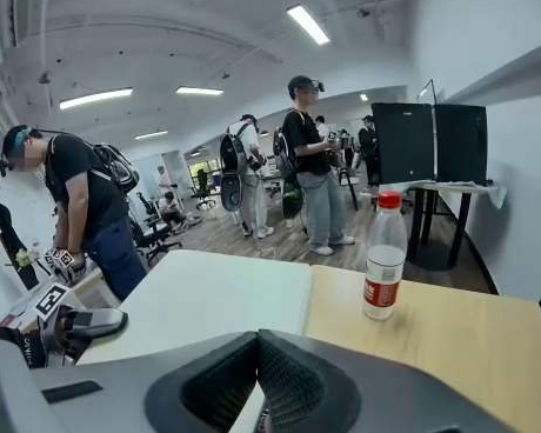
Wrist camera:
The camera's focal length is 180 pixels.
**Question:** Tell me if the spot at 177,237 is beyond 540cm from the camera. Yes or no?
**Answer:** no

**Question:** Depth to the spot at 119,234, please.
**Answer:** 81cm

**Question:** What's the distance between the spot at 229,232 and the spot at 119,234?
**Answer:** 206cm

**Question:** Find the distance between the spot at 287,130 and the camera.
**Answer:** 133cm

